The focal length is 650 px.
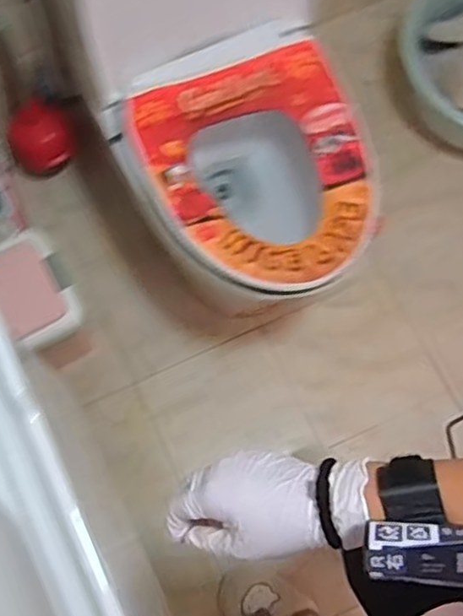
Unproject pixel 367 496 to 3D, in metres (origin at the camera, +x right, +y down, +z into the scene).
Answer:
(0.086, 0.121, 0.414)

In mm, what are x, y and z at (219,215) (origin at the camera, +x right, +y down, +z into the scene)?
(-22, -142, 1052)

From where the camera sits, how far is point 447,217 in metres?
1.503

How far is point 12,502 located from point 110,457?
777 millimetres

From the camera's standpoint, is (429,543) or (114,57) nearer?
(429,543)

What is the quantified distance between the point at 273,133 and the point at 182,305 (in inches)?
17.57

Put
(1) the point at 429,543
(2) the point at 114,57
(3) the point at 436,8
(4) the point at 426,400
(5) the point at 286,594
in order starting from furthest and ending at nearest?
(3) the point at 436,8 → (4) the point at 426,400 → (5) the point at 286,594 → (2) the point at 114,57 → (1) the point at 429,543

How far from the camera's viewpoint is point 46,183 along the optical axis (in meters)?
1.513

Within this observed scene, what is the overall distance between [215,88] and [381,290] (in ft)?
1.932

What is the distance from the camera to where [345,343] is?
4.674 ft

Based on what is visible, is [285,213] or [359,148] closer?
[359,148]

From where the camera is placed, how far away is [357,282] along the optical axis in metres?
1.462

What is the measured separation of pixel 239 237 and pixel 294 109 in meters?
0.247

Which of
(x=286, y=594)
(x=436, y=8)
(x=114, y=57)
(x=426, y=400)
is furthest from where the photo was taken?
(x=436, y=8)

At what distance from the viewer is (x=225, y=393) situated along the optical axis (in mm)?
1468

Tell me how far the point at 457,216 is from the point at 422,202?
8.3 centimetres

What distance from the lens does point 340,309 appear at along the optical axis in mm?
1439

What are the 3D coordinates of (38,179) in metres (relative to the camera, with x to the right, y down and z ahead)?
(-0.449, -0.293, 1.514)

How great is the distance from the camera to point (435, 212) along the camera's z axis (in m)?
1.500

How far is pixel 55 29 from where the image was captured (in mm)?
1192

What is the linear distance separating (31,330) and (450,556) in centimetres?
80.5

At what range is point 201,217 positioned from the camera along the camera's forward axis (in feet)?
3.460

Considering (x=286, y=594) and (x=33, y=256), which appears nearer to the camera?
(x=33, y=256)
